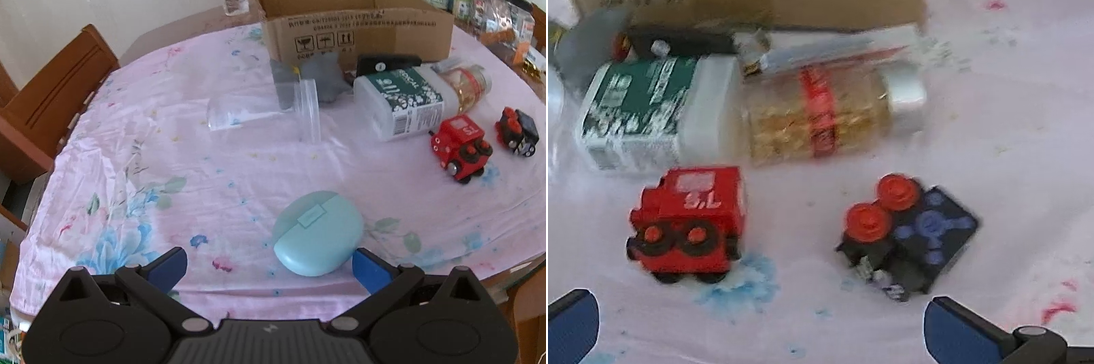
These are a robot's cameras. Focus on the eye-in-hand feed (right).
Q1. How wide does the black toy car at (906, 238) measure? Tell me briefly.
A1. Best guess: 4.6 centimeters.

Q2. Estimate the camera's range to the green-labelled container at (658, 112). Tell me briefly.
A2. Estimated at 24.6 centimeters.

